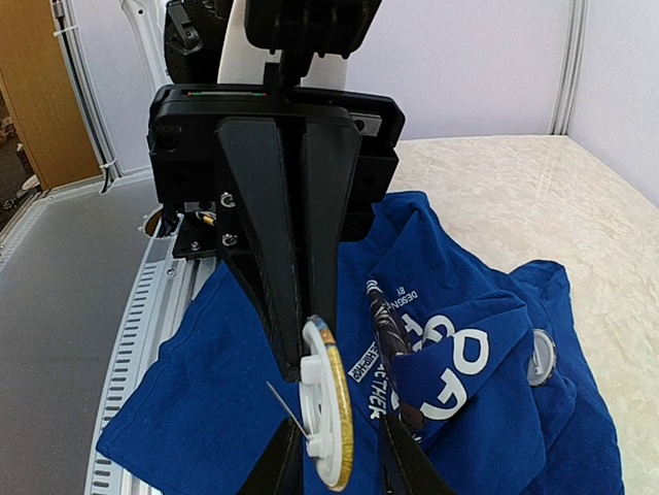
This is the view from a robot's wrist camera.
**How far is the brooch seen at (327, 407) from where the picture was taken in centimetres?**
7.0 cm.

**Tell me the depth offset from the spot at (331, 483) to the spot at (94, 235). (Unit: centimetres)**
40.2 cm.

**Is the spot at (498, 248) more in the foreground than the spot at (371, 389)? (yes/no)**
No.

**Which is at less depth: the spot at (599, 86) or the spot at (293, 298)?**
The spot at (293, 298).

